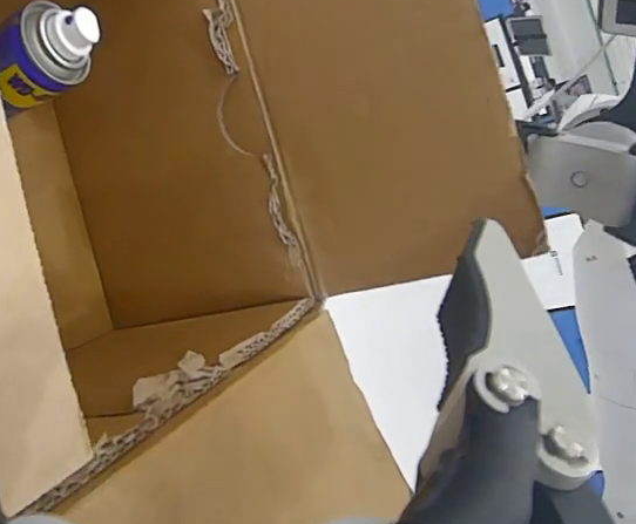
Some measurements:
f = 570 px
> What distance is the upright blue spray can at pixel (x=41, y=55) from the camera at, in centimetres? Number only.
23.7
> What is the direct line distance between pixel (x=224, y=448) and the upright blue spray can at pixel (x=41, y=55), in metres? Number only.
0.194
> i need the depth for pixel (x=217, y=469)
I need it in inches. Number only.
8.4
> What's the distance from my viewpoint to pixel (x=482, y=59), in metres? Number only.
0.288
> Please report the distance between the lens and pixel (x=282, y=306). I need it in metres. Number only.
0.327
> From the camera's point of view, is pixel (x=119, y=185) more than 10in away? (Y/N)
Y
